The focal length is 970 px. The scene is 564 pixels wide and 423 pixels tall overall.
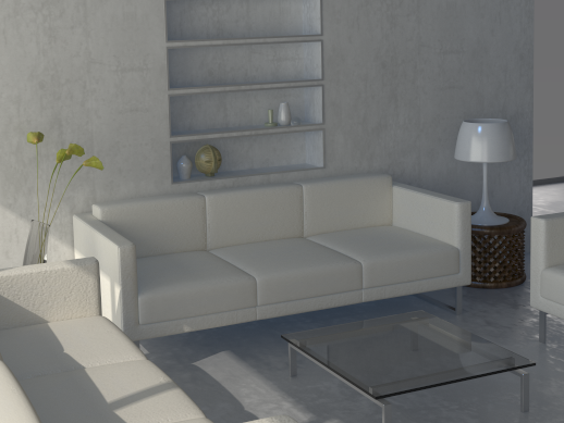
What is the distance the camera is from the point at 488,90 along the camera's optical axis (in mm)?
5963

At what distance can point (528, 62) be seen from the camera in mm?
6063

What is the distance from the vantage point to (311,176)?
5517 millimetres

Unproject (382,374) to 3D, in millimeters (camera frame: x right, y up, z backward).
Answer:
(383, -622, -3789)

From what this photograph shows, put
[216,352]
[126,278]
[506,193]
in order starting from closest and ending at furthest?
[126,278] → [216,352] → [506,193]

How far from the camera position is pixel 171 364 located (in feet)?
14.6

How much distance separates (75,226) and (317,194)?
1315 millimetres

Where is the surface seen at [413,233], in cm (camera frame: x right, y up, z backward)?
(70, -11, -528)

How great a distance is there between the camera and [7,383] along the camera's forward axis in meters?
2.49

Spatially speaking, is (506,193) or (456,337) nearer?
(456,337)

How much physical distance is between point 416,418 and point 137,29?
2.39 metres

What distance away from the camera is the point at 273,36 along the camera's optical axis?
17.2 ft

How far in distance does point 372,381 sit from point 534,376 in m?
0.91

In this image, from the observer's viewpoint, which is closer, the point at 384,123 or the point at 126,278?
the point at 126,278

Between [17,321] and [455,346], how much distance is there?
70.3 inches

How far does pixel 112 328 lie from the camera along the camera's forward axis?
12.4 feet

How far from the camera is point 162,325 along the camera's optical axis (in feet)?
14.3

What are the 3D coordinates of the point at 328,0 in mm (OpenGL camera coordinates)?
(260, 1185, -5369)

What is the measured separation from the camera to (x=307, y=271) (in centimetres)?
463

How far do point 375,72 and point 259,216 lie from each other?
3.78 feet

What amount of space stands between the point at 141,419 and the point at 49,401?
1.09 feet

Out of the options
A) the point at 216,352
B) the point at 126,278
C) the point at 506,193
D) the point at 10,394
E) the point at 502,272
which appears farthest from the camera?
the point at 506,193

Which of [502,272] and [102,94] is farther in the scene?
[502,272]
